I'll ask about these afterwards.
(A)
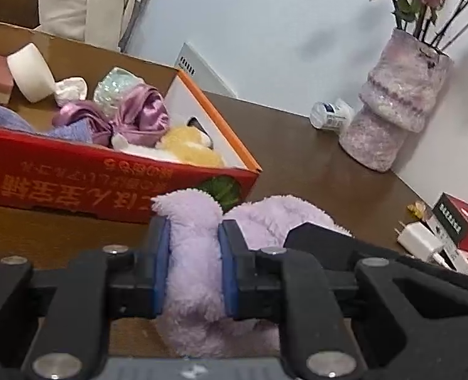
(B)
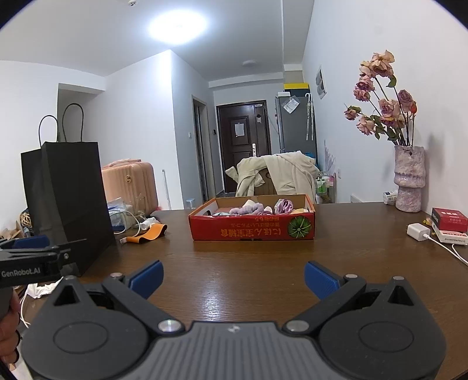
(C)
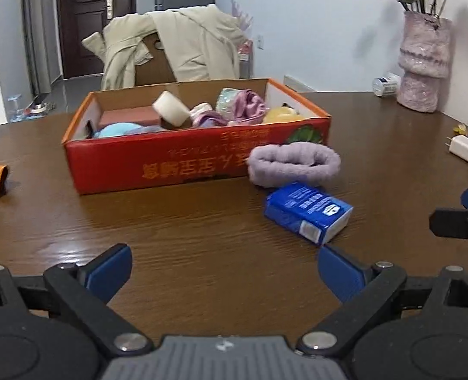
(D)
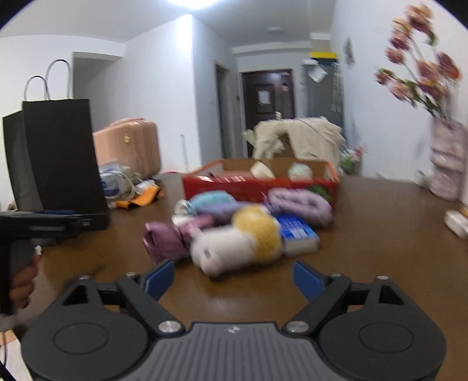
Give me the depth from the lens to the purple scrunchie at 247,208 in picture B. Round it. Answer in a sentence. From the look of it, the purple scrunchie at 247,208 in picture B is 63 cm from the camera.
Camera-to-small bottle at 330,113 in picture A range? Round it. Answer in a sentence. Measured from the camera, the small bottle at 330,113 in picture A is 83 cm away.
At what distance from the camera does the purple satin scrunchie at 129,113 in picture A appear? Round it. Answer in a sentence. The purple satin scrunchie at 129,113 in picture A sits 45 cm from the camera.
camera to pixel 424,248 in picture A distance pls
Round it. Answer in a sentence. From the lens, pixel 424,248 in picture A is about 56 cm away.
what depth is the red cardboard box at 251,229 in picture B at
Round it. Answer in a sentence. The camera's distance to the red cardboard box at 251,229 in picture B comes out to 53 cm.
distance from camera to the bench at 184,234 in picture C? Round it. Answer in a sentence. The depth of the bench at 184,234 in picture C is 30 cm.
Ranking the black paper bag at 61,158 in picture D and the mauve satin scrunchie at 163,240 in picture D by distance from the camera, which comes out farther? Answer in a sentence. Given the black paper bag at 61,158 in picture D and the mauve satin scrunchie at 163,240 in picture D, the farther one from the lens is the black paper bag.
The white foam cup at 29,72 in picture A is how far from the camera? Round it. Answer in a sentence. From the lens, the white foam cup at 29,72 in picture A is about 43 cm away.
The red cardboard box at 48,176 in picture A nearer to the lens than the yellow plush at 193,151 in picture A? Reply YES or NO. YES
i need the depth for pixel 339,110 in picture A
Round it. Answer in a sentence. Pixel 339,110 in picture A sits 85 cm from the camera.
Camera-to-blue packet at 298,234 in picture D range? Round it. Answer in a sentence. The blue packet at 298,234 in picture D appears at a camera distance of 29 cm.
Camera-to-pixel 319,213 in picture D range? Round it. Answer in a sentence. Measured from the camera, pixel 319,213 in picture D is 33 cm away.
